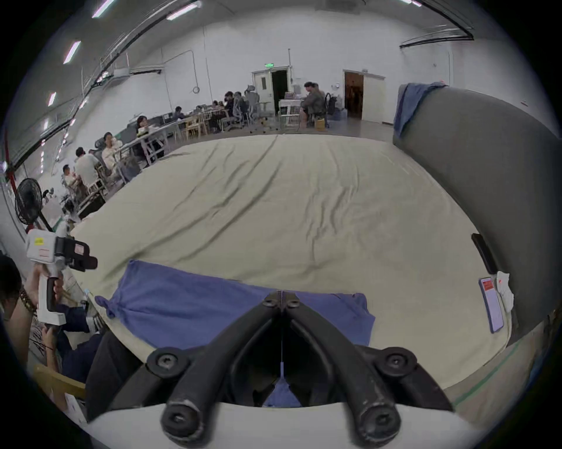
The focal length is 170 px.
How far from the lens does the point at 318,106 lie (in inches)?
128.41

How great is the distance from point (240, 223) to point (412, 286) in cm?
44.3

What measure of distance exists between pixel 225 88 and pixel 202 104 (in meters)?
1.348

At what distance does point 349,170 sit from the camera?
2.094 feet

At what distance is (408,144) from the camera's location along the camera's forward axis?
30.95 inches

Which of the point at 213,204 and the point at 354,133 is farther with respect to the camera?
the point at 354,133

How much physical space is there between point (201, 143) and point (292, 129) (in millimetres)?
2942

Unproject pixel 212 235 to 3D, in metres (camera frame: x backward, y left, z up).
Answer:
(-0.411, 0.179, -0.027)

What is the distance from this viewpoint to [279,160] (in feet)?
2.455

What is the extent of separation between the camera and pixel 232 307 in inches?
10.69

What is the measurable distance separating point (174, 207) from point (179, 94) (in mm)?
8858

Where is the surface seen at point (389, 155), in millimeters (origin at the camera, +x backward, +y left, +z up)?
(-806, -653, 415)

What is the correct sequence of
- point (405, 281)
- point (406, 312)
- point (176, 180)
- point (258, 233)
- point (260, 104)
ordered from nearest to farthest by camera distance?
point (406, 312) → point (405, 281) → point (258, 233) → point (176, 180) → point (260, 104)

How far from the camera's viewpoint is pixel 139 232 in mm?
443

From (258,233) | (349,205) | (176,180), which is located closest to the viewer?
(258,233)

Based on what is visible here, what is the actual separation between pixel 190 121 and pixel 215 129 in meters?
0.952

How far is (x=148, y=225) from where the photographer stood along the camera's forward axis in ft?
1.533

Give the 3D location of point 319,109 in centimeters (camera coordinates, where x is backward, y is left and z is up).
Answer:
(-330.6, -93.2, 276.9)

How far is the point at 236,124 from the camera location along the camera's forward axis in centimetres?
430.3

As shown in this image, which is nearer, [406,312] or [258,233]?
[406,312]

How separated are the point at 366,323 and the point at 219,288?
27.9 centimetres

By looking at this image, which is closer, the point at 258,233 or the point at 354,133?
the point at 258,233

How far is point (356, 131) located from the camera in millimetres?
3787
